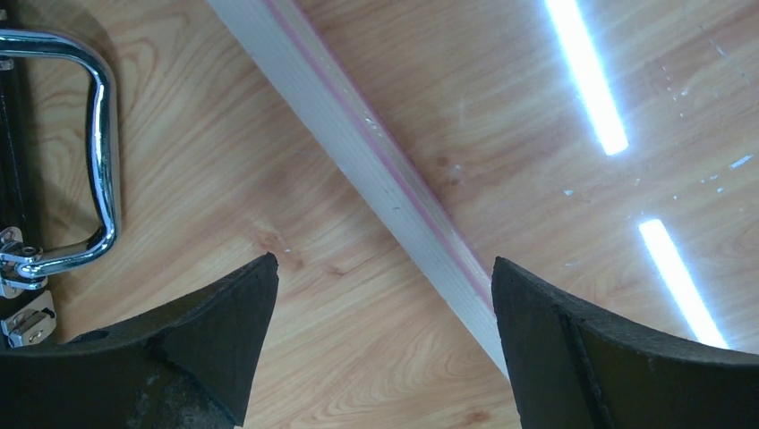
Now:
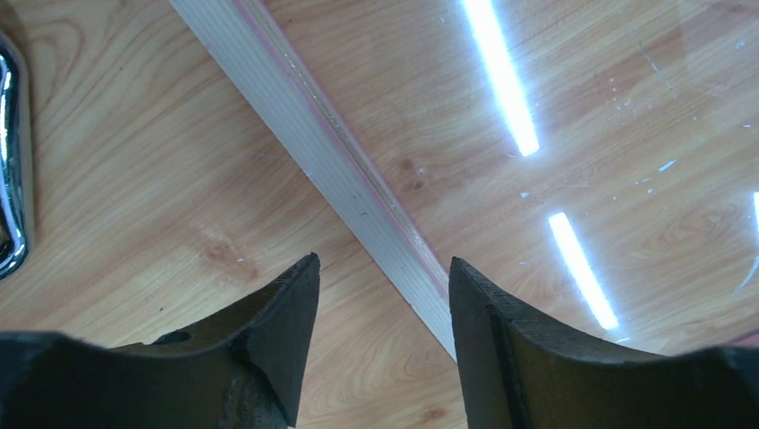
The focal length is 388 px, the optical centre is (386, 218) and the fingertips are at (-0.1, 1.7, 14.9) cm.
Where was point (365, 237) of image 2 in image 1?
[400, 232]
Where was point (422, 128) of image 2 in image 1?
[457, 124]
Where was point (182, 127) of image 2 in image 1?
[235, 128]
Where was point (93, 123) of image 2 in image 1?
[164, 126]
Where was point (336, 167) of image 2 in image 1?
[371, 163]
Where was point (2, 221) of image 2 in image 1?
[97, 210]
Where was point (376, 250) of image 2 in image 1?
[411, 246]
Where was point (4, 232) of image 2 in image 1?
[99, 219]
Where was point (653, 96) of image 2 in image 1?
[720, 84]
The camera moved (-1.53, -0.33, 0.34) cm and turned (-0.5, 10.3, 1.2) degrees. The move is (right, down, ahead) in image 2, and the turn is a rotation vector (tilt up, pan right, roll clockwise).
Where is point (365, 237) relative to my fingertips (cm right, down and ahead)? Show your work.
In image 1: (400, 232)
Lens distortion: small
Corrected for the turn = (400, 232) rotated by (0.5, -10.3, -1.2) degrees = (330, 229)
Shift in x = 330 - 365 = -35 px
Pixels from centre = 330 - 386 = -56 px
Depth = (focal length * move right - pixels from centre * move ahead) / shift = (388 * (-1.53) - (-56) * 0.34) / (-35) = (-593.64 - (-19.04)) / (-35) = -574.6 / (-35) = 16.4 cm
Right of the camera = (x - centre x) * depth / focal length = (365 - 386) * 16.4 / 388 = -0.9 cm
Down from the camera = (y - centre y) * depth / focal length = (237 - 218) * 16.4 / 388 = 0.8 cm
Offset = (right, down, depth) - fingertips = (-0.9, 0.8, 16.4) - (-0.1, 1.7, 14.9) = (-0.8, -0.9, 1.5) cm
Between the fingers? no
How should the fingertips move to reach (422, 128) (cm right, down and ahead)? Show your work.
In image 1: (457, 124)
Lens distortion: small
Corrected for the turn = (457, 124) rotated by (0.5, -10.3, -1.2) degrees = (385, 121)
Shift in x = 385 - 422 = -37 px
Pixels from centre = 385 - 386 = -1 px
Depth = (focal length * move right - pixels from centre * move ahead) / shift = (388 * (-1.53) - (-1) * 0.34) / (-37) = (-593.64 - (-0.34)) / (-37) = -593.3 / (-37) = 16.0 cm
Right of the camera = (x - centre x) * depth / focal length = (422 - 386) * 16.0 / 388 = 1.5 cm
Down from the camera = (y - centre y) * depth / focal length = (128 - 218) * 16.0 / 388 = -3.7 cm
Offset = (right, down, depth) - fingertips = (1.5, -3.7, 16.0) - (-0.1, 1.7, 14.9) = (1.6, -5.4, 1.1) cm
Between the fingers? no
